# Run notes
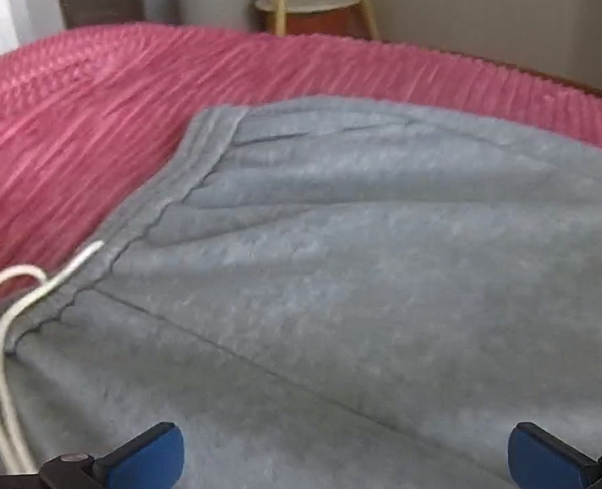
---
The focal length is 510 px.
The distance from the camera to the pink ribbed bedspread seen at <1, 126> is 50.6 centimeters.
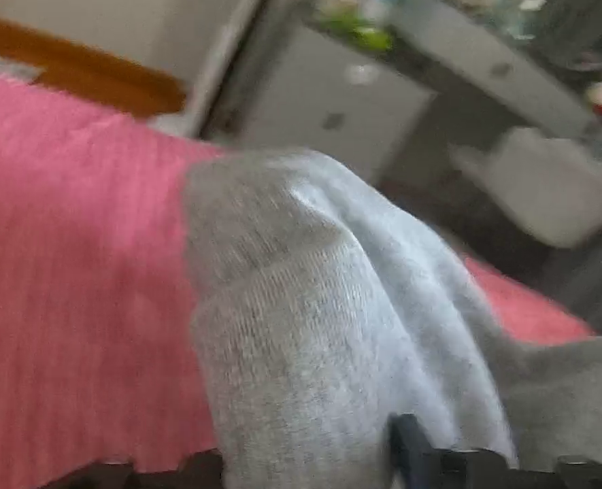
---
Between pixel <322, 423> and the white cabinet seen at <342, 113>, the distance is 137.6 centimeters.
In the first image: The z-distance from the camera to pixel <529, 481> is 10.9 centimeters.
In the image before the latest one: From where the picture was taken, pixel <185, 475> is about 18.5 centimeters away.
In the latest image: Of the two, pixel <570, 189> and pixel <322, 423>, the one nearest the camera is pixel <322, 423>.
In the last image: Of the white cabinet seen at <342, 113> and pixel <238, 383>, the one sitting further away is the white cabinet seen at <342, 113>.
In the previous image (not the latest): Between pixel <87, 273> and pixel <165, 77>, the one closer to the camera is pixel <87, 273>.
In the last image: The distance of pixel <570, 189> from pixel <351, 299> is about 139.6 centimeters.
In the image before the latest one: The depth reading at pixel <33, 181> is 40.6 centimeters.
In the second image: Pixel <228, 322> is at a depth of 11.5 centimeters.
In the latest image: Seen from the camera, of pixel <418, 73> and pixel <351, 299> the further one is pixel <418, 73>.
